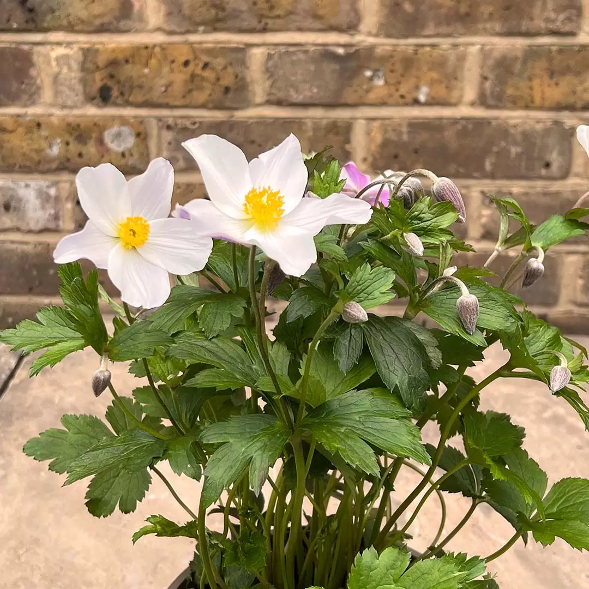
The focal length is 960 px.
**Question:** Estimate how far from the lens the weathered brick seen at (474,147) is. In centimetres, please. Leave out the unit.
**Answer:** 97.8

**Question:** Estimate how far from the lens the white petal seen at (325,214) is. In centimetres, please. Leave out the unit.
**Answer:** 38.4

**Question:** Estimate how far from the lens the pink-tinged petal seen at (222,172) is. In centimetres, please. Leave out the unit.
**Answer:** 39.8

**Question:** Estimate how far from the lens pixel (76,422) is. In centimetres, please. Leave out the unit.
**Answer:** 52.6

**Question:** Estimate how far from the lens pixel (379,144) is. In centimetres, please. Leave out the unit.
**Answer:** 98.1

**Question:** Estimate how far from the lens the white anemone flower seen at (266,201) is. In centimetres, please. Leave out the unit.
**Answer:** 39.9

